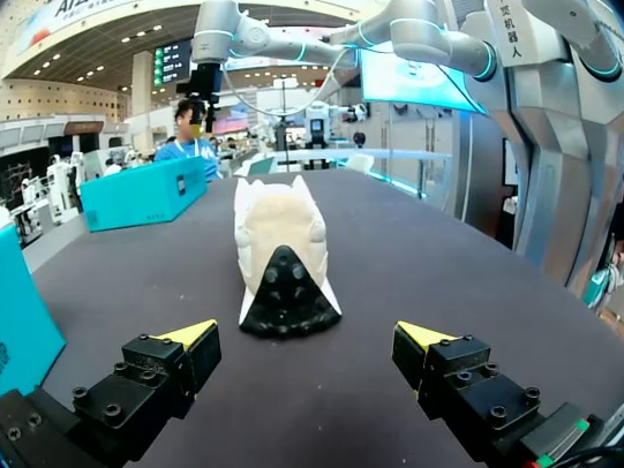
Please tell me the depth of point (348, 370) as seen from the camera. Give it in centimetres. Tell me briefly.
Point (348, 370) sits about 16.5 cm away.
Please tell me the depth of point (388, 262) as seen from the camera. Give it in centimetres. Tell me briefly.
Point (388, 262) sits about 31.9 cm away.
Please tell me the depth of point (155, 62) as seen from the camera. Give it in centimetres. Tell me briefly.
Point (155, 62) sits about 464.4 cm away.
